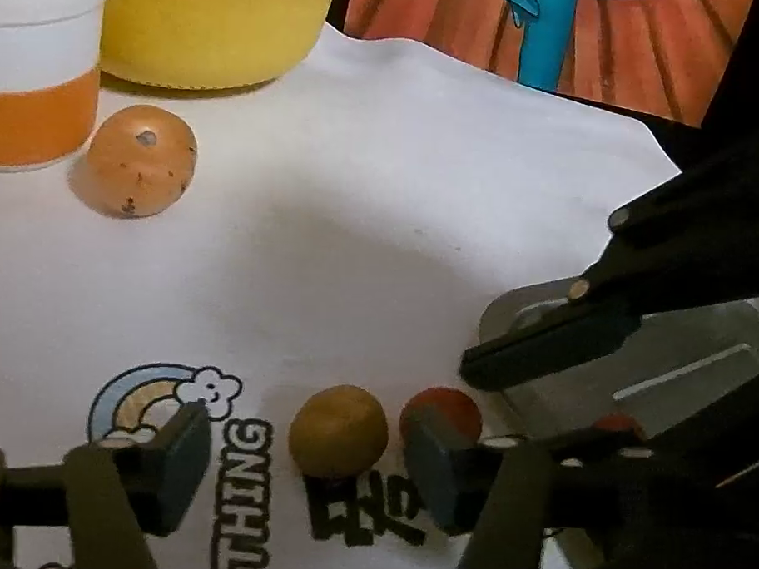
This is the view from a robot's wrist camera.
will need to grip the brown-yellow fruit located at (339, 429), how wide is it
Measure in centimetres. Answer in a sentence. The width across the brown-yellow fruit located at (339, 429) works out to 2.8cm.
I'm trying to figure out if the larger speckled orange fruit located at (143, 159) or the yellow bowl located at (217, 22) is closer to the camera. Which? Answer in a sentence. In the comparison between the larger speckled orange fruit located at (143, 159) and the yellow bowl located at (217, 22), the closer to the camera is the larger speckled orange fruit.
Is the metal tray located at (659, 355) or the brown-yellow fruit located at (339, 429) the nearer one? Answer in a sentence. Of the metal tray located at (659, 355) and the brown-yellow fruit located at (339, 429), the camera is closer to the brown-yellow fruit.
